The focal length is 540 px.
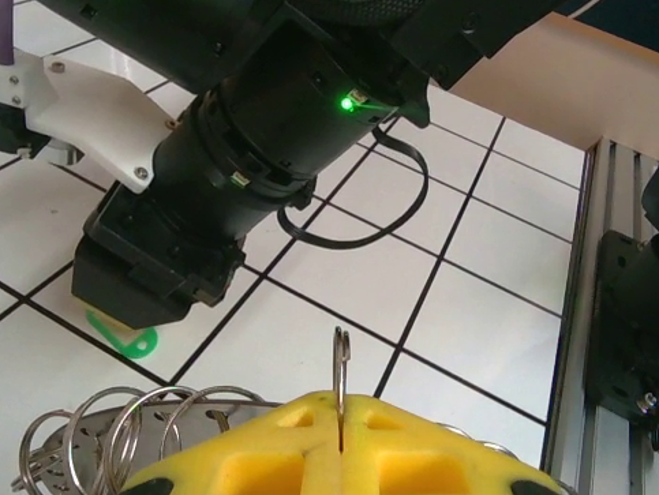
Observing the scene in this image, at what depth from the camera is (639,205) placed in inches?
21.56

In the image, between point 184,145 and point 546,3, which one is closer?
point 546,3

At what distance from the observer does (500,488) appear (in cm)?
6.4

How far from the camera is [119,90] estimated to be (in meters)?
0.236

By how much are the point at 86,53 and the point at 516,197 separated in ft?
1.417

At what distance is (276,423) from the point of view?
0.080 m

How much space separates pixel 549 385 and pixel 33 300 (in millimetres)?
319

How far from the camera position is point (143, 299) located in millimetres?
249

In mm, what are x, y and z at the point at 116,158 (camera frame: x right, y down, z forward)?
(-87, -36, 218)

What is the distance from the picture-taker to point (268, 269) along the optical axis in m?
0.366

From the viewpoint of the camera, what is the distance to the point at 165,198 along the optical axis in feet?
0.747

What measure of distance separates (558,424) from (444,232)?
169 mm

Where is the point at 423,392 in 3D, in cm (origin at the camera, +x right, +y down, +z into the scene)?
(5.6, 8.6, 32.5)

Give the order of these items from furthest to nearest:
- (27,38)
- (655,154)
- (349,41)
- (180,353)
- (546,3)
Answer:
(655,154) → (27,38) → (180,353) → (349,41) → (546,3)

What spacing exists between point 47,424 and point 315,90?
0.675 feet

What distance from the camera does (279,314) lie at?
341 mm

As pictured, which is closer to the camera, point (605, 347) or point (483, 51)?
point (483, 51)
